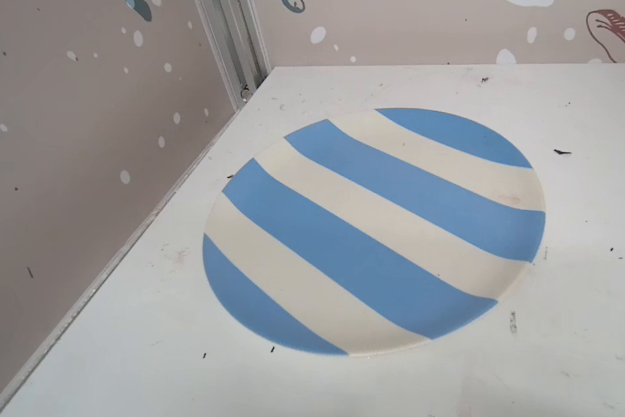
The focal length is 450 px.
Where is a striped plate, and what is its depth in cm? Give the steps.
Location: (374, 230)
Endpoints: (204, 259), (544, 203)
Size in pixels = sqrt((544 - 204)**2 + (259 - 203)**2) = 345 px
Actual size ~ 19.7 cm
Depth = focal length * actual size / size in pixels = 450 * 19.7 / 345 = 25.7 cm
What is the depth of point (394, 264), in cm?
24.3
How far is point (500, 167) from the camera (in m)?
0.282
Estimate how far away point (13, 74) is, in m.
0.277
